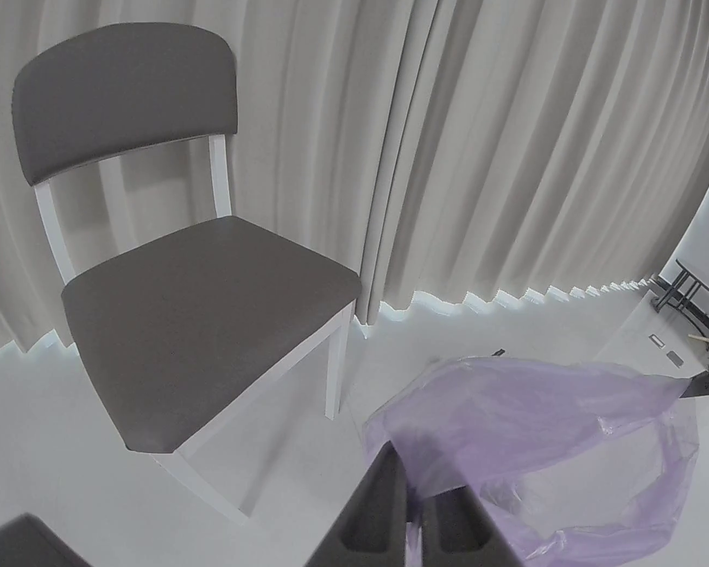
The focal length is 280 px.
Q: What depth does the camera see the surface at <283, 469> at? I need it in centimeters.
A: I'd say 58.4 centimeters.
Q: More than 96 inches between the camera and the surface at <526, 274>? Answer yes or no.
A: no
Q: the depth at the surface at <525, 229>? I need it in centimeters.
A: About 90.1 centimeters from the camera.
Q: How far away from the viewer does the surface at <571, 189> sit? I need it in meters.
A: 0.817 meters from the camera.
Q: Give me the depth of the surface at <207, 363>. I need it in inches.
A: The surface at <207, 363> sits about 11.7 inches away.
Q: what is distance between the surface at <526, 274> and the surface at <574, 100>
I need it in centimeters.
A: About 71.9 centimeters, straight-line.
